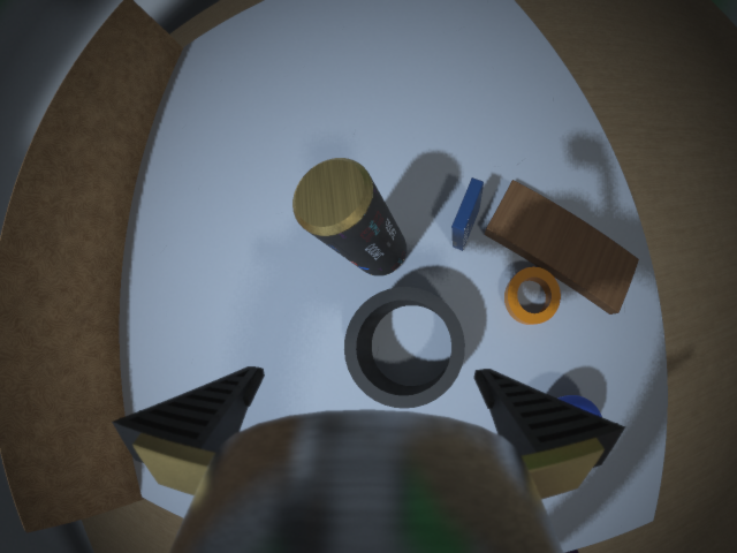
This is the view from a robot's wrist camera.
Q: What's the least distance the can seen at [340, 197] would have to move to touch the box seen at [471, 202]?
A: 4 cm
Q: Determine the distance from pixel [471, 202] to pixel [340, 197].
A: 11 cm
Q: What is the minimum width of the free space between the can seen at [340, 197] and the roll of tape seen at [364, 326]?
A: 2 cm
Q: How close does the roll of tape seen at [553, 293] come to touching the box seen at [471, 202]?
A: 5 cm
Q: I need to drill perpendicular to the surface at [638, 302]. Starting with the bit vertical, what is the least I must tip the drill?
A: 0 deg
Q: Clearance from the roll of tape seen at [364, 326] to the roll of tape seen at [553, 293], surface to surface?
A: 5 cm
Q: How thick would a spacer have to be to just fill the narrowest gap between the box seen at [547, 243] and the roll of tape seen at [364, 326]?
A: 8 cm
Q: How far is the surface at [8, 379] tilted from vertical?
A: 0 deg
